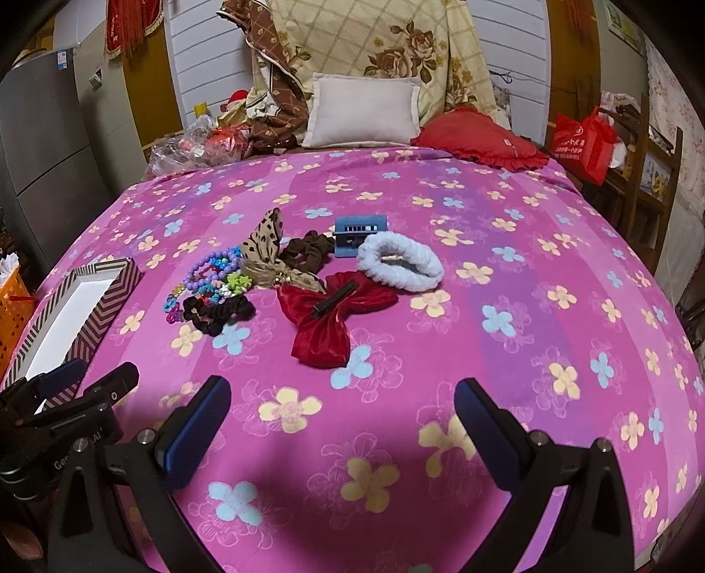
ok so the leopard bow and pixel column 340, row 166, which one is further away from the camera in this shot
pixel column 340, row 166
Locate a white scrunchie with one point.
column 398, row 262
